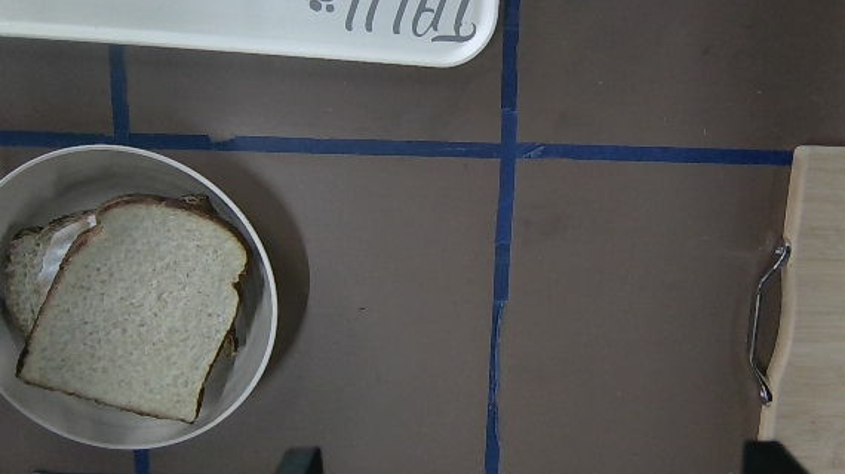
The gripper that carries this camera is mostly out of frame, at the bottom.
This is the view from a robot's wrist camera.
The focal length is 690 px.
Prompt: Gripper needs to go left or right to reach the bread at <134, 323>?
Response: left

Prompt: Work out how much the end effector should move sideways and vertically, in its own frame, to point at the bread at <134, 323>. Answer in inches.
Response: 9.1 in to the left, 1.7 in down

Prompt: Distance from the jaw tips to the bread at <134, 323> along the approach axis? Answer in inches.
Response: 10.7 in

